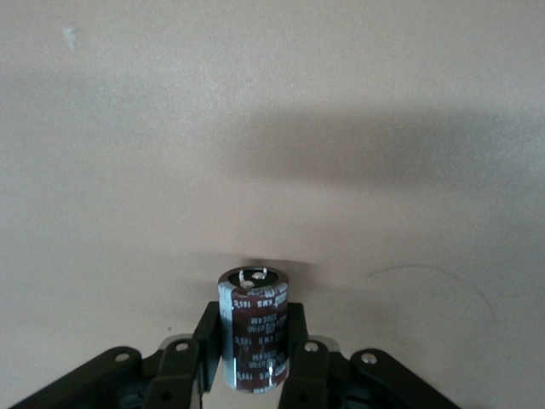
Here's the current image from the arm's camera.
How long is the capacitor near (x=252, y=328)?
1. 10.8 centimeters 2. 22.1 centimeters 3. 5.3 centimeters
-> 3
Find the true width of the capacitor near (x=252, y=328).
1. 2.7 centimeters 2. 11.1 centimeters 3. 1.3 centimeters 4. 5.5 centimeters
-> 1
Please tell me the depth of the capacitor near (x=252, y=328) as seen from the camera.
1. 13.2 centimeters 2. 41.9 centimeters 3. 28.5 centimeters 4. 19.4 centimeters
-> 1
